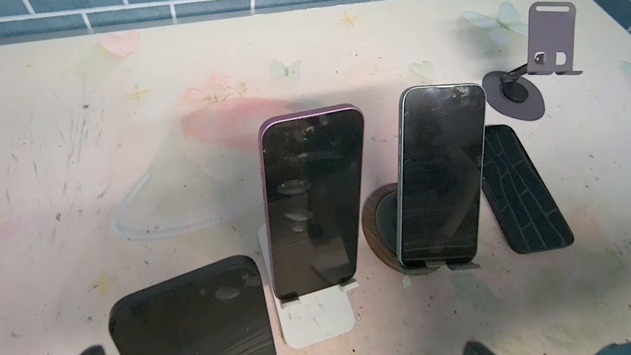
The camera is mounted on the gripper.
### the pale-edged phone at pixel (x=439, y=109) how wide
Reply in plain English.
roughly 7.2 centimetres

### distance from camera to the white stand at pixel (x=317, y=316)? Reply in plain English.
I'd estimate 31.4 centimetres.

